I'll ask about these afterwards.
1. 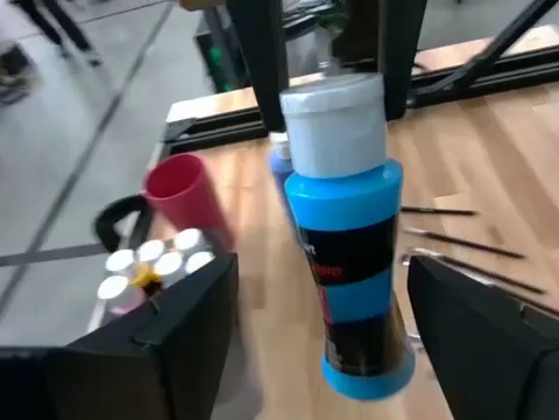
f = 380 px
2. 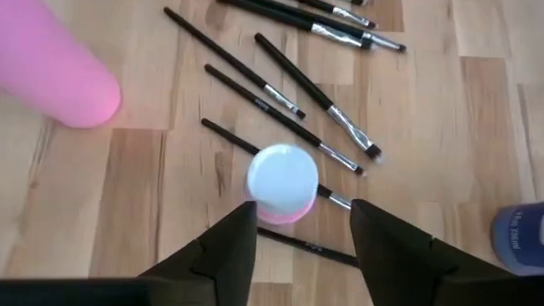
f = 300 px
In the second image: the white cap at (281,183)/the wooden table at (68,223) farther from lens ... the wooden table
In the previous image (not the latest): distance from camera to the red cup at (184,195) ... 412 mm
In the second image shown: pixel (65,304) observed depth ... 35 mm
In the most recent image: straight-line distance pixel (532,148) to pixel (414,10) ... 144 mm
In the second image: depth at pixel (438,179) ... 220 mm
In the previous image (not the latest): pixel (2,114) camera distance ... 3344 mm
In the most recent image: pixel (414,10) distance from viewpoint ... 253 mm
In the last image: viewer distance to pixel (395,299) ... 73 mm
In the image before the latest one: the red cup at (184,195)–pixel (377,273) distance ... 337 mm
